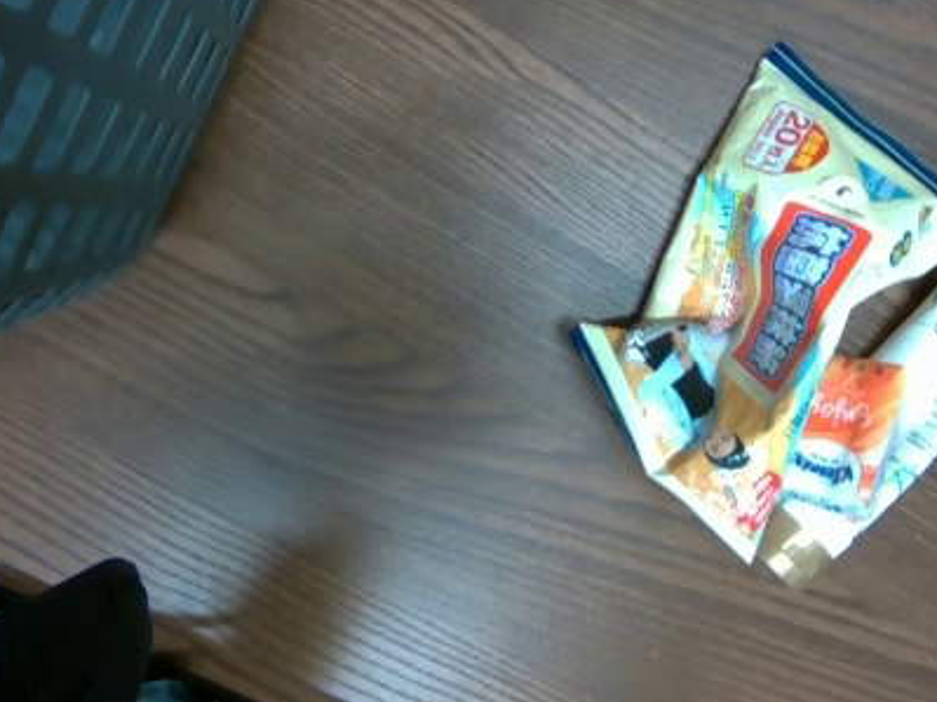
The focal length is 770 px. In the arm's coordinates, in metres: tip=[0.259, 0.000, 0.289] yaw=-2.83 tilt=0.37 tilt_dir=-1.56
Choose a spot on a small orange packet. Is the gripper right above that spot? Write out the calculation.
Small orange packet: pixel (830, 477)
Spot straight below the gripper: (467, 339)
Gap right in the picture ≈ 0.168 m
Gap up in the picture ≈ -0.060 m
Picture right, in the arm's axes = (cos(yaw), sin(yaw)) = (cos(-2.83), sin(-2.83)) = (-0.952, -0.307)
Picture up, in the arm's axes = (-sin(yaw), cos(yaw)) = (0.307, -0.952)
Move = gap right × picture right + gap up × picture up = 0.168 × (-0.952, -0.307) + (-0.060) × (0.307, -0.952) = (-0.178, 0.006) m
Target = tip + move = (0.259, 0.000) + (-0.178, 0.006) = (0.081, 0.006) m
Distance to move = √((-0.178)² + 0.006²) = 0.178 m
Lined up (within 0.02 m)? 0.178 ≥ 0.02, so no
